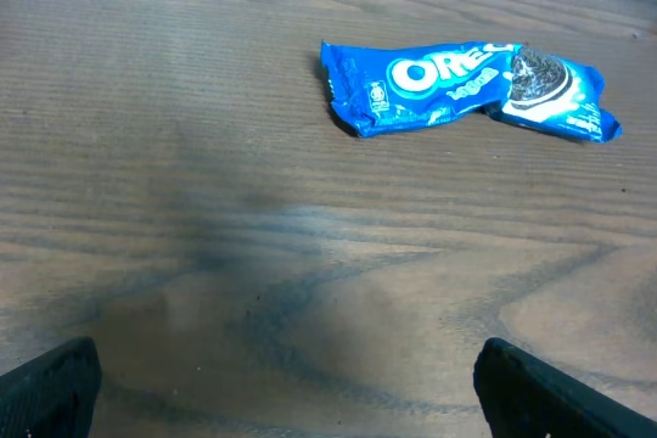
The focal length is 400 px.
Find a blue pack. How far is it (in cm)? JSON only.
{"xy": [402, 89], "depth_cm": 21.6}
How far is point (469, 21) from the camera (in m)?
0.291
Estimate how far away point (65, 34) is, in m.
0.221
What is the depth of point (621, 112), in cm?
27.9
